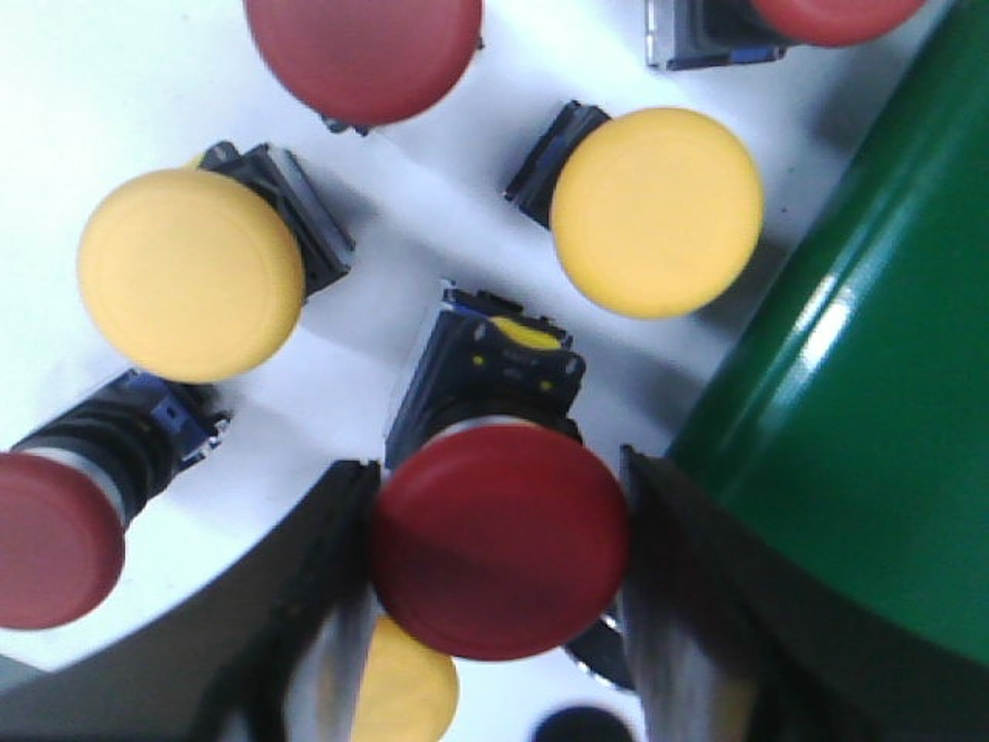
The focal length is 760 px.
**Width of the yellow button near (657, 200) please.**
3.8cm

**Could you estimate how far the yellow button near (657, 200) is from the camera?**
13.5cm

